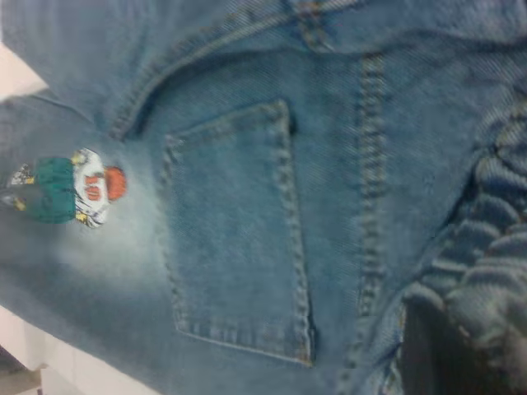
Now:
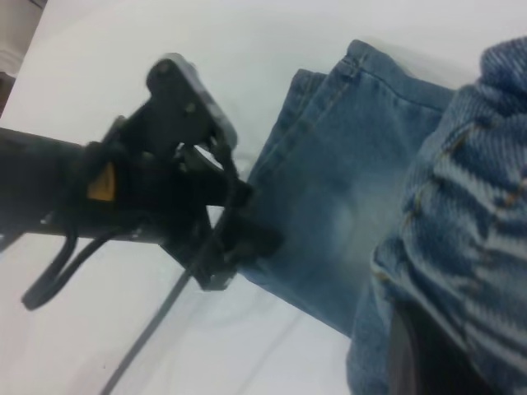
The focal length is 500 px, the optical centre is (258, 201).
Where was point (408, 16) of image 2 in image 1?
out of view
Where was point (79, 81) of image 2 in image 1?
out of view
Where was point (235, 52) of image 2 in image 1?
out of view
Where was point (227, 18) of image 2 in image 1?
out of view
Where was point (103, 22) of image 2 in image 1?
out of view
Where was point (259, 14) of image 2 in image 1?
out of view
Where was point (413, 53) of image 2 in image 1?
out of view
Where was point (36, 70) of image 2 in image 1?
out of view
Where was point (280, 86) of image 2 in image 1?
out of view
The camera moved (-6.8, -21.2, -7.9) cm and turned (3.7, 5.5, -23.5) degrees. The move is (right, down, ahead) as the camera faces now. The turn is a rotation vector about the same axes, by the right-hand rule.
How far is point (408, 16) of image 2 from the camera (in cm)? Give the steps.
Match in image 1: out of view, so can't triangulate
Estimated depth ≈ 40.9 cm
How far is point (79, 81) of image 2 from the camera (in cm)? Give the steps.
Match in image 1: out of view, so can't triangulate
Estimated depth ≈ 72.3 cm
